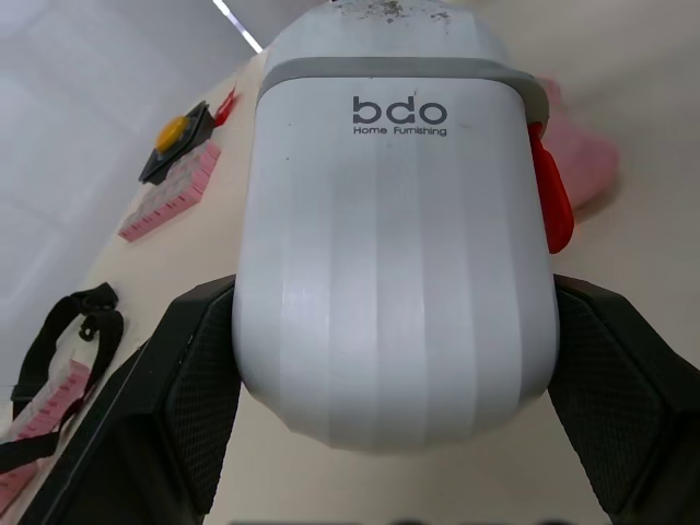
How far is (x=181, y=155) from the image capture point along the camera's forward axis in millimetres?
552

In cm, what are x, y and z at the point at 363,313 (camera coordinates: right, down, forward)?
(0.2, 0.9, 7.2)

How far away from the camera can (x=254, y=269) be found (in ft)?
0.26

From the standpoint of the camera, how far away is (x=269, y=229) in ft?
0.27

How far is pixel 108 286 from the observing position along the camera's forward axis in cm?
47.0

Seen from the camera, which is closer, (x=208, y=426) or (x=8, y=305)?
(x=208, y=426)

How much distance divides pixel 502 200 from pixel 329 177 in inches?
1.31

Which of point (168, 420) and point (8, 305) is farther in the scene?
point (8, 305)

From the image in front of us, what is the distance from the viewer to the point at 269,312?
0.246ft

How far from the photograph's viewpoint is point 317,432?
0.08m

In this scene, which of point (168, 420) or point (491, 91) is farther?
point (491, 91)

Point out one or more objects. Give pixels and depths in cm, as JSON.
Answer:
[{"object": "red latch", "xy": [552, 203], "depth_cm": 10.2}]

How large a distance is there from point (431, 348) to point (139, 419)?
0.04 m

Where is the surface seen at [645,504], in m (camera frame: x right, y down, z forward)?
(0.044, 0.037, 0.064)

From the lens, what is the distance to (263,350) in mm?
75

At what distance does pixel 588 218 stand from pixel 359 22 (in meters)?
0.12

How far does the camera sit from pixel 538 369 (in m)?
0.07

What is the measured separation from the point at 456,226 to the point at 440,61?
4.2 centimetres
